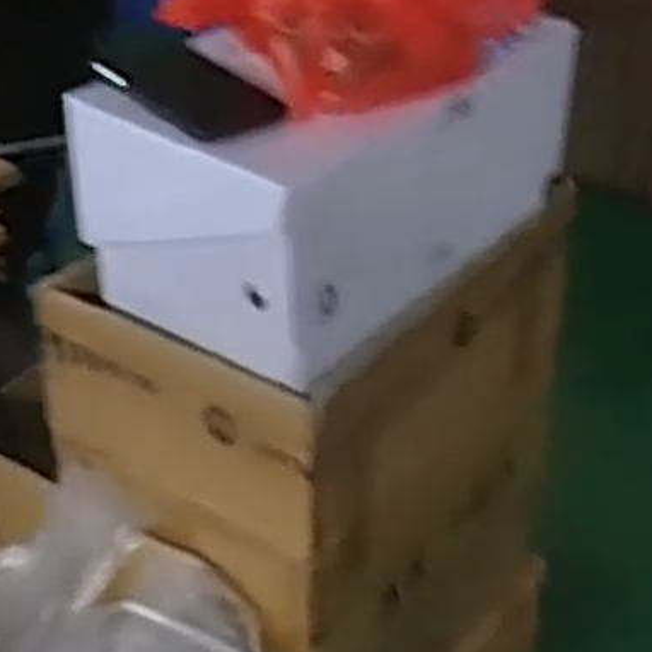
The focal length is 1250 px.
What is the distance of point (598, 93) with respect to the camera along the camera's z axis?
2399 millimetres

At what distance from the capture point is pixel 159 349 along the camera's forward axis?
0.95 m

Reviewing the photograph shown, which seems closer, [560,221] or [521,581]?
[560,221]

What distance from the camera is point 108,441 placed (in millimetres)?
1019

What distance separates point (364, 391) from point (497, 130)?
22.6cm

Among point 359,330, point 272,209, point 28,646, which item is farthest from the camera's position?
point 28,646

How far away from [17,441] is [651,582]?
1205 millimetres

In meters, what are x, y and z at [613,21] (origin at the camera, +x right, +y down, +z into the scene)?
(0.513, -0.543, 2.310)

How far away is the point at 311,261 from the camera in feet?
2.80

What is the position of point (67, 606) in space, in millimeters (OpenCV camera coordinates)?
(-220, 239, 1044)

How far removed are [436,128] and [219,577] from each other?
0.38 m

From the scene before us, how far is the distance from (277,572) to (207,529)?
7.1 cm

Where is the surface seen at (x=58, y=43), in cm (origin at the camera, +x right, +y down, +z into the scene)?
(-34.1, -35.9, 160.4)

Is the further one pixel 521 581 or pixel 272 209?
pixel 521 581

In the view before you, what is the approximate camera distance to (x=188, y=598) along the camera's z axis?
98.0 cm

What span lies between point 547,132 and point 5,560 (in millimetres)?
551

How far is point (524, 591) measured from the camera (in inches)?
52.96

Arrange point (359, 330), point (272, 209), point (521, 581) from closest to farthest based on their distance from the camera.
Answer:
1. point (272, 209)
2. point (359, 330)
3. point (521, 581)

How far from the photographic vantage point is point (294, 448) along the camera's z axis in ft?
2.91

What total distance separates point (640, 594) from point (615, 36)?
99.7 centimetres

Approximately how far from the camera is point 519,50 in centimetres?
96.7

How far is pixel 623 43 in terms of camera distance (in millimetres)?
2329

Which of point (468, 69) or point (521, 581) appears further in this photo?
point (521, 581)
